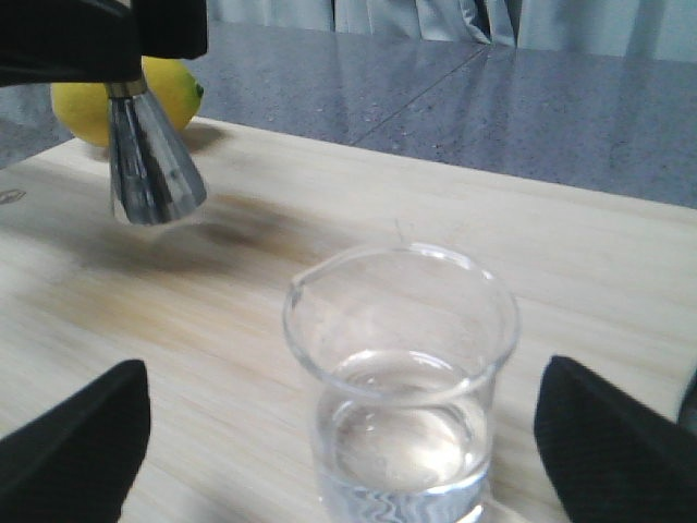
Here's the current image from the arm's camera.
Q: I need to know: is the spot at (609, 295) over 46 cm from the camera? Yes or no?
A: no
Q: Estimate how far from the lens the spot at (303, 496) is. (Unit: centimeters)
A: 14.4 cm
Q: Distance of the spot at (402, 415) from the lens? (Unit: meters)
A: 0.161 m
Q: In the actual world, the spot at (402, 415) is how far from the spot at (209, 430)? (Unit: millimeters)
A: 59 mm
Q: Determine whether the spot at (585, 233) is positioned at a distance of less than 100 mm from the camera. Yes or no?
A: no
